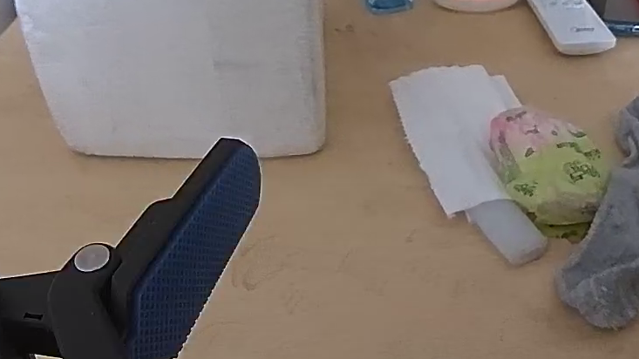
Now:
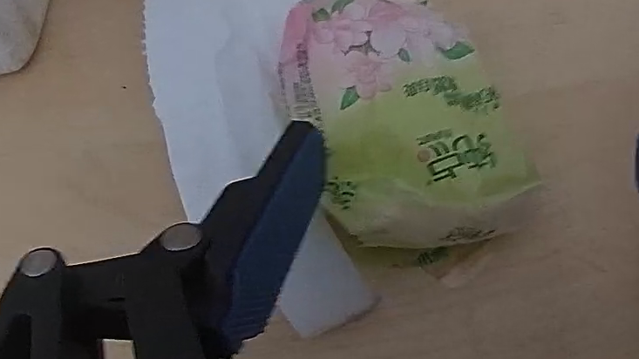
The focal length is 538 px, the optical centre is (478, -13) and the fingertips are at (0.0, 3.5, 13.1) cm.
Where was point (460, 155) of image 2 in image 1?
[584, 171]
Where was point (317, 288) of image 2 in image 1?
[520, 235]
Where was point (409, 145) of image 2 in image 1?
[560, 167]
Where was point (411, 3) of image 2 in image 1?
[553, 115]
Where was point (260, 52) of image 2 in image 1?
[476, 138]
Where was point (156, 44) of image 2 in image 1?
[416, 137]
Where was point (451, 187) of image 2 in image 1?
[581, 184]
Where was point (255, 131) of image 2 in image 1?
[481, 171]
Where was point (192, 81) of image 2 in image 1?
[444, 149]
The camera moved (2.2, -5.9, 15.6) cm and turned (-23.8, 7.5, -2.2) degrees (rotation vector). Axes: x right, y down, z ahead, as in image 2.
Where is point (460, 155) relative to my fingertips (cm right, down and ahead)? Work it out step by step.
Same point in image 1: (584, 171)
Lens distortion: small
Corrected for the turn = (584, 171) rotated by (23.8, -7.5, 2.2) degrees = (505, -58)
Shift in y = -58 - 155 = -213 px
Pixels from centre = -58 - (-13) = -45 px
Depth = (focal length * move down - pixels from centre * move ahead) / shift = (538 * (-5.9) - (-45) * 15.6) / (-213) = (-3174.2 - (-702)) / (-213) = -2472.2 / (-213) = 11.6 cm
Right of the camera: about -0.4 cm
Down from the camera: about 3.8 cm
Offset = (right, down, depth) - fingertips = (-0.4, 3.8, 11.6) - (0.0, 3.5, 13.1) = (-0.4, 0.3, -1.5) cm
Would the fingertips close on that exact spot? yes
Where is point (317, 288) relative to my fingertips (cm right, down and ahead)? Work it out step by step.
Same point in image 1: (520, 235)
Lens distortion: large, but it has little effect on this depth
Corrected for the turn = (520, 235) rotated by (23.8, -7.5, 2.2) degrees = (443, -4)
Shift in y = -4 - 288 = -292 px
Pixels from centre = -4 - (-13) = 9 px
Depth = (focal length * move down - pixels from centre * move ahead) / shift = (538 * (-5.9) - 9 * 15.6) / (-292) = (-3174.2 - 140.4) / (-292) = -3314.6 / (-292) = 11.4 cm
Right of the camera: about -4.0 cm
Down from the camera: about 7.5 cm
Offset = (right, down, depth) - fingertips = (-4.0, 7.5, 11.4) - (0.0, 3.5, 13.1) = (-4.0, 4.0, -1.7) cm
Would the fingertips close on that exact spot? no
